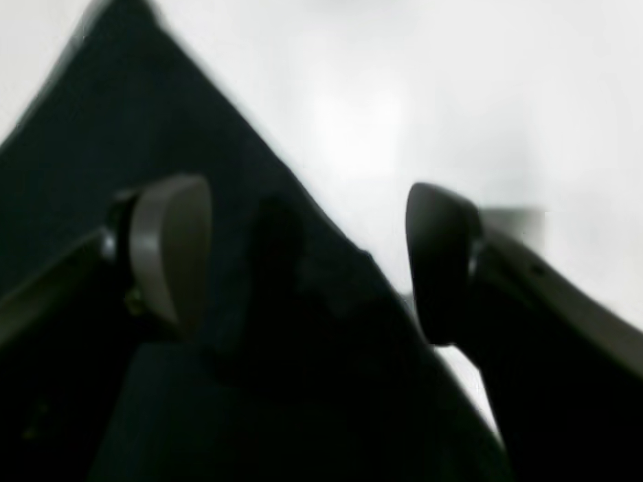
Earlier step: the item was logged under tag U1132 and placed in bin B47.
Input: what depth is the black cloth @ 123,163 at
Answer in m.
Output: about 0.199 metres
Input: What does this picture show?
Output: A close-up, slightly blurry view of a black cloth on a white surface, with two dark gripper fingers reaching in from the left and right.
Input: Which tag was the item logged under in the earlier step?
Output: The item was logged under tag U1132.
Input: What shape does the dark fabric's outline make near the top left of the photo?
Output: A pointed corner
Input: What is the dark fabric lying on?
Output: It is lying on a white surface.
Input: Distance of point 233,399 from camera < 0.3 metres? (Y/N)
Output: Y
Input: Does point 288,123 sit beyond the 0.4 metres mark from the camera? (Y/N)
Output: N
